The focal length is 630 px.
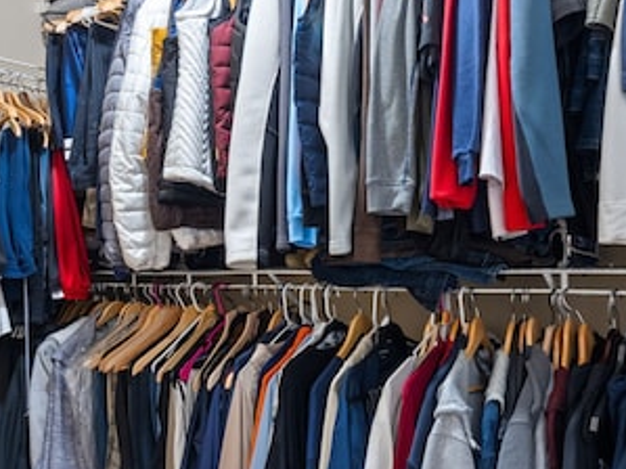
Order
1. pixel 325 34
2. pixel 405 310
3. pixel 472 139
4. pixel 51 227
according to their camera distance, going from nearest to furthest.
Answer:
1. pixel 472 139
2. pixel 325 34
3. pixel 405 310
4. pixel 51 227

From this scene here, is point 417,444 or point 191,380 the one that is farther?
point 191,380

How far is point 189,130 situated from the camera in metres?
1.63

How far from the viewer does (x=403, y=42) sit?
1.22 metres

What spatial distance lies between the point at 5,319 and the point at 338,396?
1.42 meters

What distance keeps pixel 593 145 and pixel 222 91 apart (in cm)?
92

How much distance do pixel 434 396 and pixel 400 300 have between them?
2.45ft

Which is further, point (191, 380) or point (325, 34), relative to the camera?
point (191, 380)

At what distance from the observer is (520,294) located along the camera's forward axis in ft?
5.24

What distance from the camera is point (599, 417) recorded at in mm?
1060

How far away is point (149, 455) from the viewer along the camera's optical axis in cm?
202

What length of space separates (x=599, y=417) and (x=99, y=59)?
6.32 ft

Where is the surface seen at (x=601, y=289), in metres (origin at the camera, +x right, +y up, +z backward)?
(0.69, -0.13, -1.41)

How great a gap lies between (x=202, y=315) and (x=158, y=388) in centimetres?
29

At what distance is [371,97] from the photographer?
1.24m

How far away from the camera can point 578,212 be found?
120 centimetres

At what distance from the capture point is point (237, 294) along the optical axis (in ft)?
7.89

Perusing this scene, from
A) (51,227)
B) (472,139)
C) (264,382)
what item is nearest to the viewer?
(472,139)

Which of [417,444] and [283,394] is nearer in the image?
[417,444]

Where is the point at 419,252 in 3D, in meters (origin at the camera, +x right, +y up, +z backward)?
(0.24, -0.04, -1.35)

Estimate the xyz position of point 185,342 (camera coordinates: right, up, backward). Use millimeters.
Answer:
(-407, -359, -2136)

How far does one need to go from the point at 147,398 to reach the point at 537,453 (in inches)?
51.9

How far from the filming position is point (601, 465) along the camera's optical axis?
1048 mm
